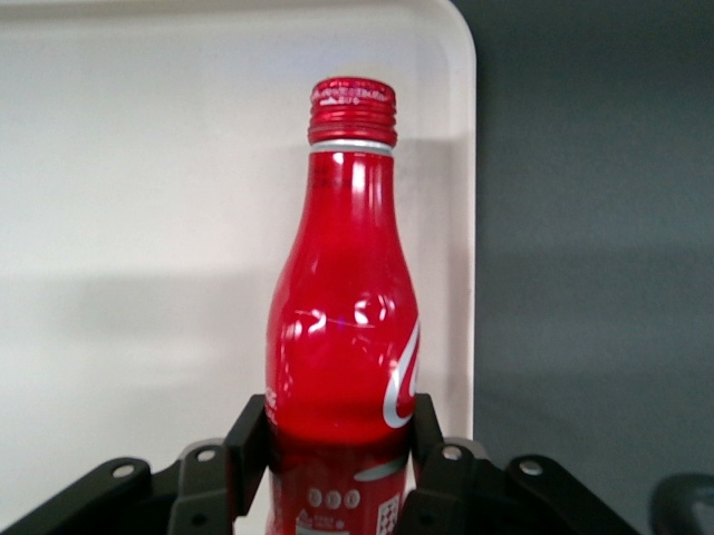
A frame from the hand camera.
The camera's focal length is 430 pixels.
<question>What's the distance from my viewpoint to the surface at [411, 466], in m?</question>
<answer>0.152 m</answer>
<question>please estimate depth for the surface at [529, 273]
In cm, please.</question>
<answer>20.6 cm</answer>
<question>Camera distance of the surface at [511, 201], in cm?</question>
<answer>20.2 cm</answer>
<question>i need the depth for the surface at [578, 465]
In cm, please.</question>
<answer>21.4 cm</answer>
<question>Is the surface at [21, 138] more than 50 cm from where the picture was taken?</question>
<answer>Nope</answer>
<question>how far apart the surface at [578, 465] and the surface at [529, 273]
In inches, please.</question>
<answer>4.0 in</answer>
